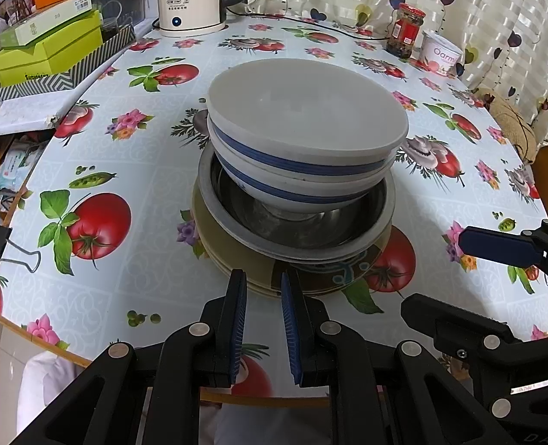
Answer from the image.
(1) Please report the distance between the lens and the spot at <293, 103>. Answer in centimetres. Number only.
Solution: 15.1
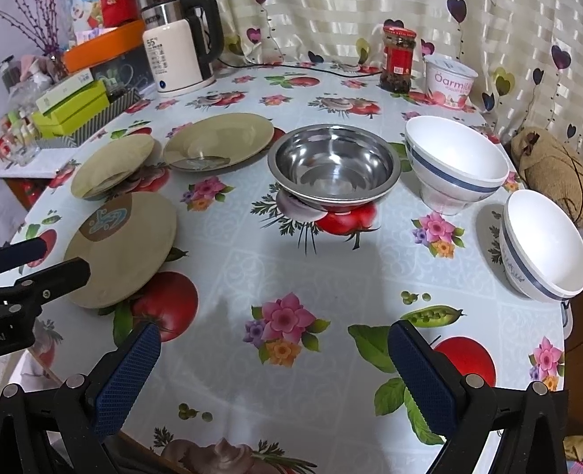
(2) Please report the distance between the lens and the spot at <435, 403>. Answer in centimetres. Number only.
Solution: 6.5
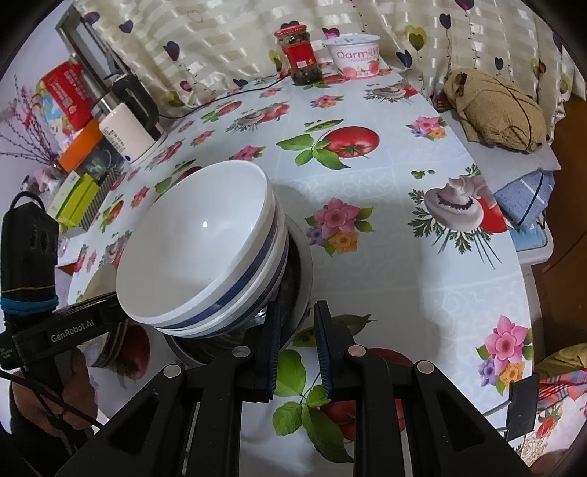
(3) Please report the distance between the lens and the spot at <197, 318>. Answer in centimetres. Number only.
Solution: 8.8
